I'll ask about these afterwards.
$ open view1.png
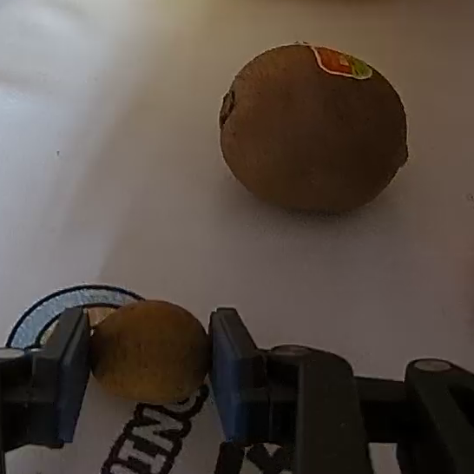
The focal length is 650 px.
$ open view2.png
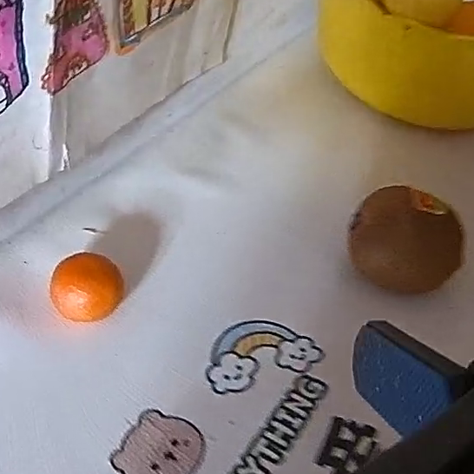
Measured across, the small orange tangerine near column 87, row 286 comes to 1.4 inches.
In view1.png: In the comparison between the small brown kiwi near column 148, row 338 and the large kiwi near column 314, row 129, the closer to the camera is the small brown kiwi.
